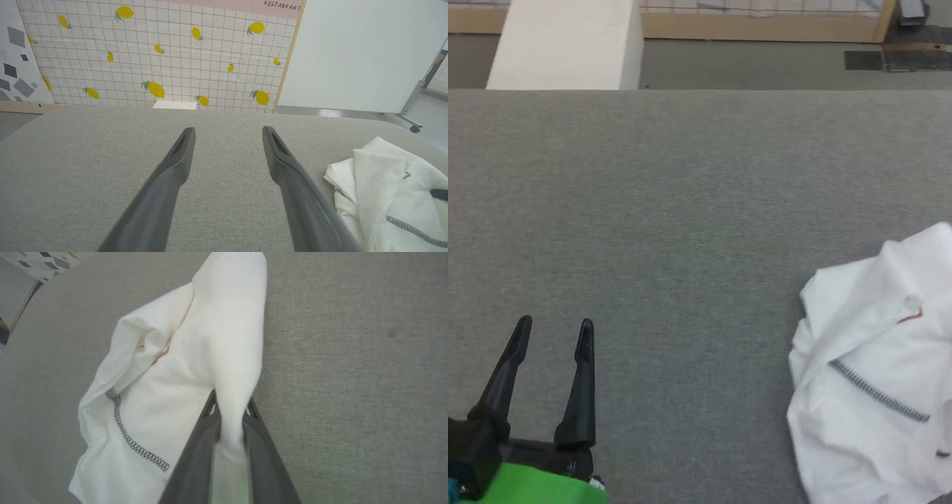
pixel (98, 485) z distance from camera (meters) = 0.14
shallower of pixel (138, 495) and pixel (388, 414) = pixel (388, 414)
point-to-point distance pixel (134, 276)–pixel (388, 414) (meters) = 0.33
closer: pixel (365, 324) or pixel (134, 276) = pixel (365, 324)
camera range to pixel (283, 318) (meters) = 0.15
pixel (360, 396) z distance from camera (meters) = 0.11
